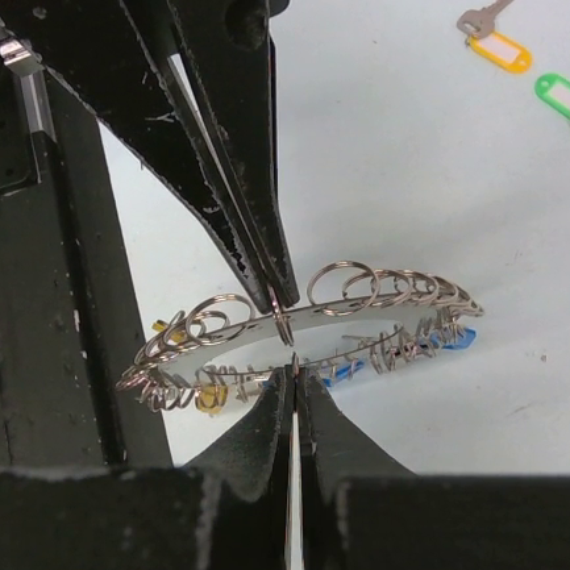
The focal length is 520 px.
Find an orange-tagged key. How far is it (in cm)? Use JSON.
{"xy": [503, 51], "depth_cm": 37.3}
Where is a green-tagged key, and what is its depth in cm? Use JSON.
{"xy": [560, 92], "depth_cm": 36.4}
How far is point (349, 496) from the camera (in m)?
0.04
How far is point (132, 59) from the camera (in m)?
0.10
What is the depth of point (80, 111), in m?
0.40
